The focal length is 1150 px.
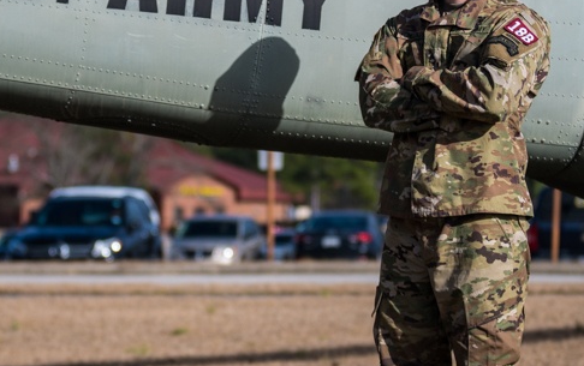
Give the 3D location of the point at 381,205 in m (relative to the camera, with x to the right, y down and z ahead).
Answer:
(0.33, 0.08, 4.22)

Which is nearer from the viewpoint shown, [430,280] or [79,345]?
[430,280]

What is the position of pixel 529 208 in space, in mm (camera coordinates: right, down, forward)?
(830, 89, 4055)

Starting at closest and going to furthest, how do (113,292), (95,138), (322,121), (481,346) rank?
(481,346), (322,121), (113,292), (95,138)

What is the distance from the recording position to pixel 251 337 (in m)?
12.5

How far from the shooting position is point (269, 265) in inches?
850

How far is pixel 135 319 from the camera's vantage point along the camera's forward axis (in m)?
14.1

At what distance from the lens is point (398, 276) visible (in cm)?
419

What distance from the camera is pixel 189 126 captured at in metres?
5.17

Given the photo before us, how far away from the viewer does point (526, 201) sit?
405cm

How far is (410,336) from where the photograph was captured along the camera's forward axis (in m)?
4.17

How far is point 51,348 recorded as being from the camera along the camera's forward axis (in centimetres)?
1165

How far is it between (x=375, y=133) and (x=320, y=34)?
0.52m

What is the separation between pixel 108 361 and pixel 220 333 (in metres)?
2.44

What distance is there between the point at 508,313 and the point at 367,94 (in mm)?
955

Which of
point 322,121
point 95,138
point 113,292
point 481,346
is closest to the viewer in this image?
point 481,346

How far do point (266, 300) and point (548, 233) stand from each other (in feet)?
44.4

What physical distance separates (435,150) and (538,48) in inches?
20.4

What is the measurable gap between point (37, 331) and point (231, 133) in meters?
8.39

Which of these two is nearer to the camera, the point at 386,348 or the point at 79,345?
the point at 386,348

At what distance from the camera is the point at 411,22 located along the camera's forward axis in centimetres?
437

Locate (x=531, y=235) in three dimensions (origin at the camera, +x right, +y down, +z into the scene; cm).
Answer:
(547, 122, 2645)

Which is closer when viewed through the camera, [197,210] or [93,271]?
[93,271]
